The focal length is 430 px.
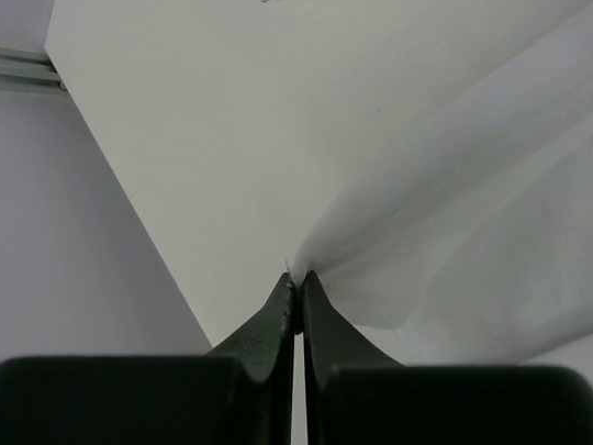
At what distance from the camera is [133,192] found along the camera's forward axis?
34.3cm

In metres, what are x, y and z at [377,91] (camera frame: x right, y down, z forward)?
(0.036, -0.058, 0.191)

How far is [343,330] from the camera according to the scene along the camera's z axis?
94 millimetres

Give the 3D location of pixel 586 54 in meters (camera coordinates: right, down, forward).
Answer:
(0.095, -0.055, 0.139)

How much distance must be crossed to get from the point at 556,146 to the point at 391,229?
6.7cm

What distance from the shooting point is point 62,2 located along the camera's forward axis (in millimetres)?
384

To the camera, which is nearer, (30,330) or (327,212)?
(327,212)

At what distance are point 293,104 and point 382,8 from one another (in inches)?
2.49

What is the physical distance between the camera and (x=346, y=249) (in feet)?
0.589

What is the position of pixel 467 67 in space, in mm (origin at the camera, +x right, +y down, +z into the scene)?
(66, -60, 164)

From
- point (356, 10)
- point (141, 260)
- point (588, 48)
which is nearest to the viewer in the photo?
point (588, 48)

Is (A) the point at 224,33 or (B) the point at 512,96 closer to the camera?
(B) the point at 512,96

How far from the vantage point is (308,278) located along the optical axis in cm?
13.8

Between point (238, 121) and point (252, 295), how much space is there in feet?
0.343

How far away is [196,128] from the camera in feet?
0.916

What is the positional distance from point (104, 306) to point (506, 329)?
0.947ft

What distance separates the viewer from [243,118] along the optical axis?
250 mm

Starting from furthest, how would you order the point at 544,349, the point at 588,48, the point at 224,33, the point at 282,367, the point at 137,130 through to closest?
the point at 137,130
the point at 224,33
the point at 544,349
the point at 588,48
the point at 282,367

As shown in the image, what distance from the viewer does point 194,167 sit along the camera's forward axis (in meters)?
0.286

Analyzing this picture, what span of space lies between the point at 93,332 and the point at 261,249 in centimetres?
16.0

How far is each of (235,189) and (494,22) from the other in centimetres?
16.2

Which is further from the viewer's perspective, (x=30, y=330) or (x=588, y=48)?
(x=30, y=330)

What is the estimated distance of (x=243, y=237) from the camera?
26.4cm
